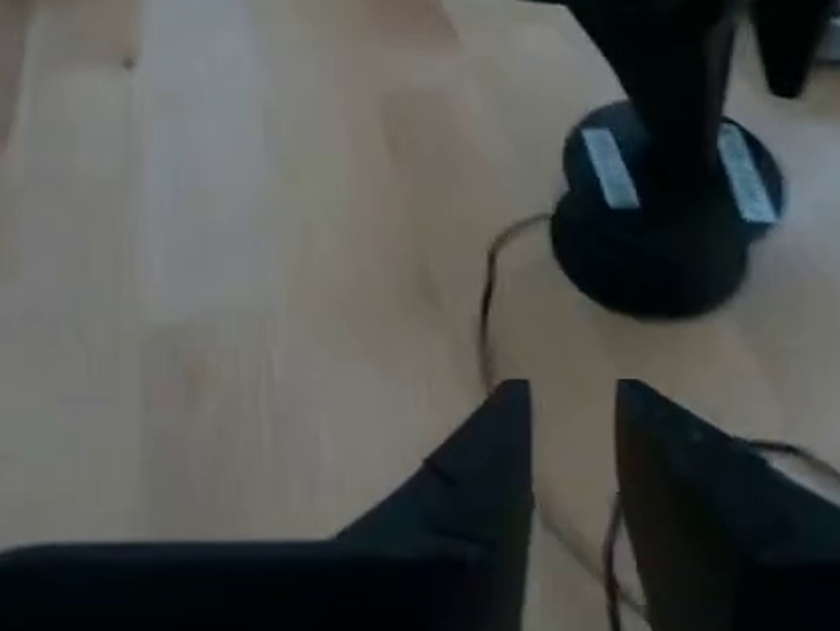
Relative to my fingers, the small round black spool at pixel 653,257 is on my right.
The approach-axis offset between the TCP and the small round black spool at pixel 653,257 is 0.087 m.
